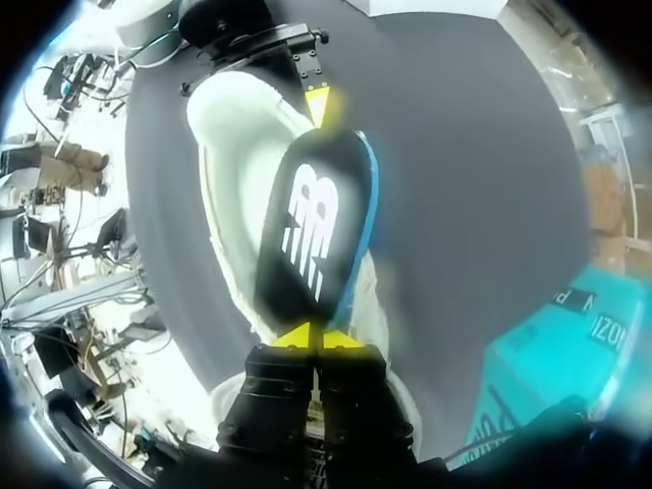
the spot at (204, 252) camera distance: 8.2in
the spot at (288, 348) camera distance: 3.4in
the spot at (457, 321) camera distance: 7.1in
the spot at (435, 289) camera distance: 7.1in
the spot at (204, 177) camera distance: 4.8in
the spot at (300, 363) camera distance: 3.0in
